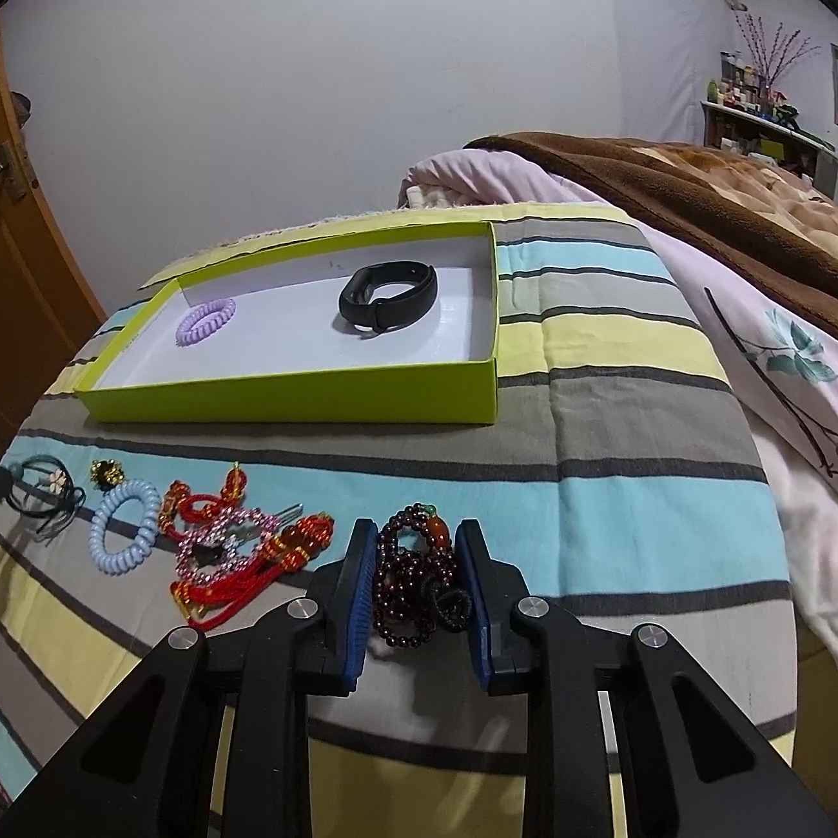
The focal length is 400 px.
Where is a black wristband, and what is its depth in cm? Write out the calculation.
Location: (389, 312)
Edges: (339, 306), (436, 286)
Size in the image = √((436 − 339)² + (306 − 286)²) = 99 px
Actual size ≈ 5.7 cm
Distance from the camera = focal length × actual size / size in the image = 400 × 5.7 / 99 = 23.0 cm
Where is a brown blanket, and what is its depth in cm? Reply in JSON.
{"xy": [675, 202], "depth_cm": 38.4}
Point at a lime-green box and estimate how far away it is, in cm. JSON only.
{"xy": [285, 359], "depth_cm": 22.1}
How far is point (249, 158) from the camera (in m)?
0.93
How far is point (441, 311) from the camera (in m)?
0.23
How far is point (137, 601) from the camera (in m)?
0.14
